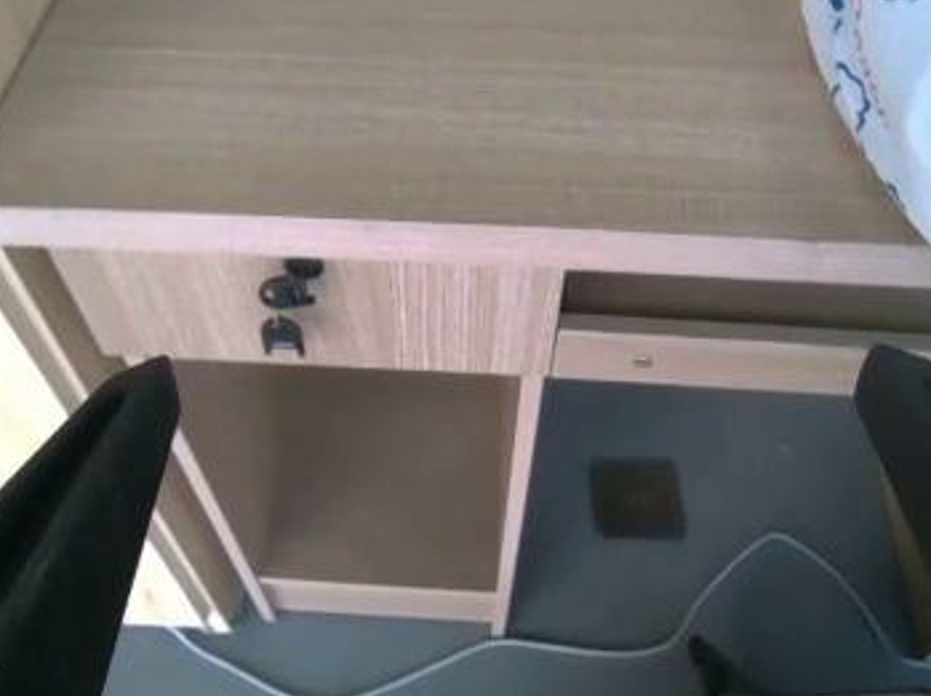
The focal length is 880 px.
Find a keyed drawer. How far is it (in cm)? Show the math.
Location: (422, 318)
Edge pixels: (79, 302), (553, 322)
Span in pixels = sqrt((553 - 79)^2 + (322 - 302)^2) = 474 px
Actual span ≈ 28.2 cm
Depth = focal length * actual span / span in pixels = 880 * 28.2 / 474 = 52.4 cm
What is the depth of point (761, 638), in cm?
103.0
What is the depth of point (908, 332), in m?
0.53
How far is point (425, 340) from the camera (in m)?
0.53
